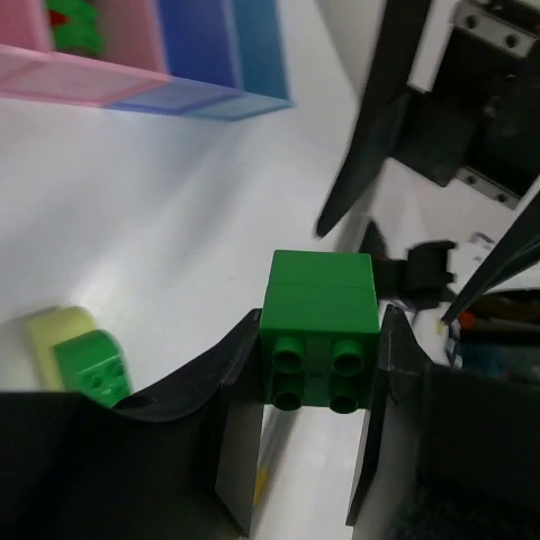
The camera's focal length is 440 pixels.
[request] Seen from the camera, which direction should I sweep my arm to get from the green lego located at (320, 315) over to the pale yellow lego located at (55, 326): right or left?
[reply] left
[request] Suppose someone pokes the pale yellow lego located at (55, 326) so it slides right in the picture; does it go away from the centre or toward the centre of the frame?
[reply] toward the centre
